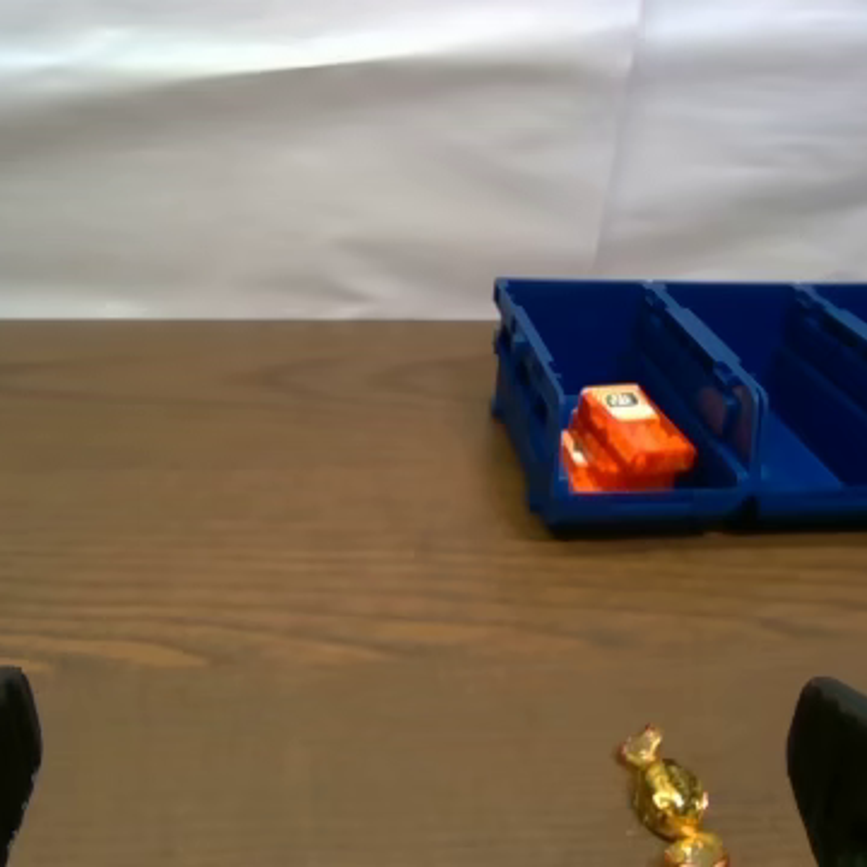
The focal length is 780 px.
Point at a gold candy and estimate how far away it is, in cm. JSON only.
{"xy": [668, 791], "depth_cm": 26.3}
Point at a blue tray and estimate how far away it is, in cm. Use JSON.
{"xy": [860, 400], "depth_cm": 42.8}
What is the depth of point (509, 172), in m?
0.554
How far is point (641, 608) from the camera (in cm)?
35.2
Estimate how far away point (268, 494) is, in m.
0.416
